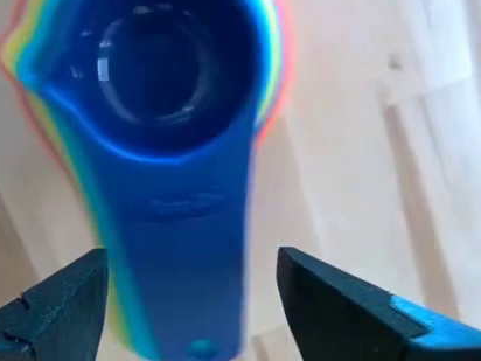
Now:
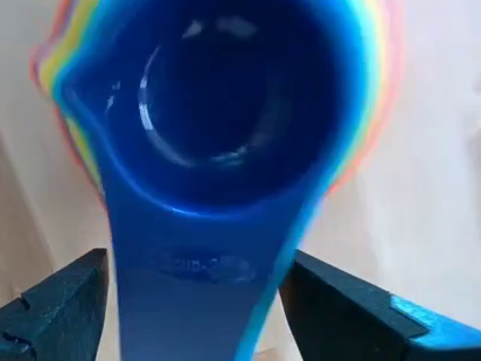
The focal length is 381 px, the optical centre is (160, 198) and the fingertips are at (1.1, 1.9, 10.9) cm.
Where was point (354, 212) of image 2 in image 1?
[286, 177]
